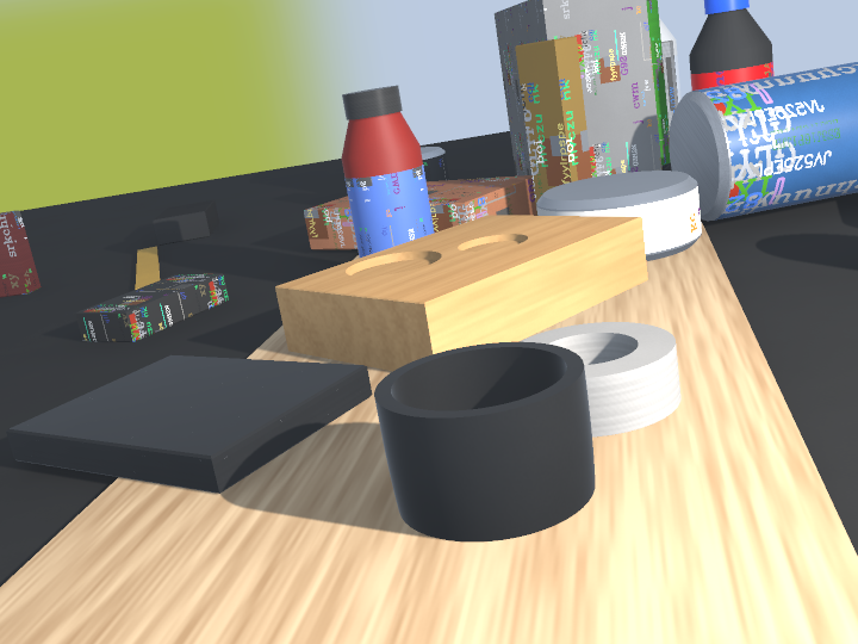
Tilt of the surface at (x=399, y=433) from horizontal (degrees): 90
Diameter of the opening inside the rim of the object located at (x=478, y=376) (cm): 4.7
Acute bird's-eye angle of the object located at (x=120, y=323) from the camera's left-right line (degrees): 60
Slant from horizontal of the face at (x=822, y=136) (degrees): 83
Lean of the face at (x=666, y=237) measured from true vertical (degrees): 0
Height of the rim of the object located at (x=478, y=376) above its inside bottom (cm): 2.5
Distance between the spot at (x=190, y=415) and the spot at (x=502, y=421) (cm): 14.1
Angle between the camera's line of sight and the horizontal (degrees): 16
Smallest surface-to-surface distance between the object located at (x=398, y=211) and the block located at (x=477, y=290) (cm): 1.9
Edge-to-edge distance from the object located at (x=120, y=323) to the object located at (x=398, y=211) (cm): 9.0
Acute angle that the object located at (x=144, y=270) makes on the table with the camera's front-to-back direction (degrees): 14
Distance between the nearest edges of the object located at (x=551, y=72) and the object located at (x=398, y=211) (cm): 8.5
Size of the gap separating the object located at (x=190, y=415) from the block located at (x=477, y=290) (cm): 2.3
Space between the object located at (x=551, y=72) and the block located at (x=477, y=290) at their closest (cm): 7.0
